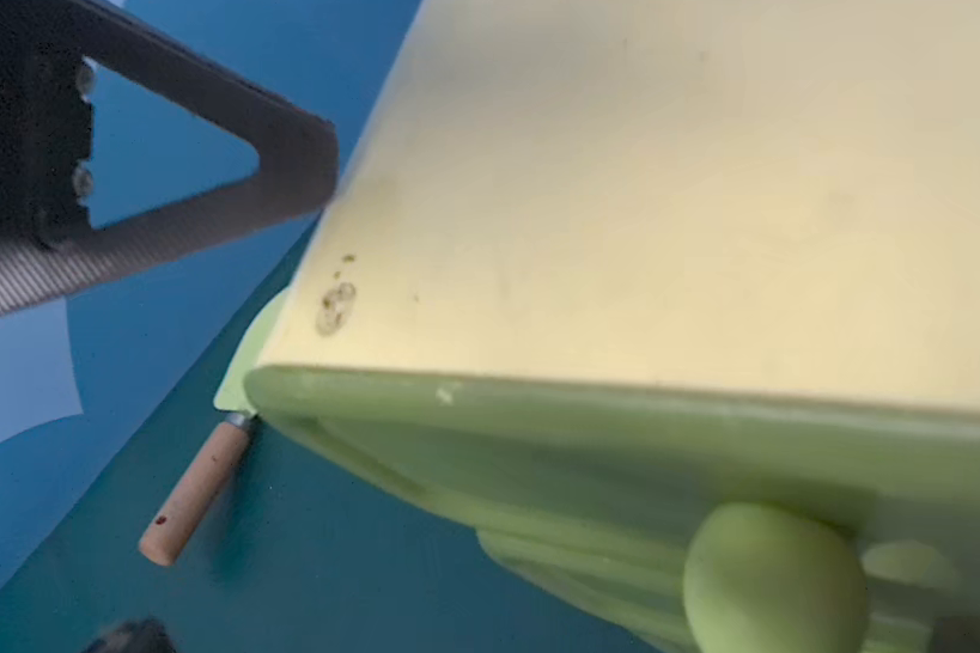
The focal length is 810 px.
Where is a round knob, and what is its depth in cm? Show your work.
Position in the image: (774, 583)
Endpoints: (685, 581), (865, 632)
Size in pixels = √((865 - 685)² + (632 - 581)²) = 187 px
Real size ≈ 2.4 cm
Depth = focal length · real size / size in pixels = 810 · 2.4 / 187 = 10.4 cm
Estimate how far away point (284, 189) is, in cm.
15.3
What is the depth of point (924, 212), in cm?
9.3
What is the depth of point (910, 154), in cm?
9.7
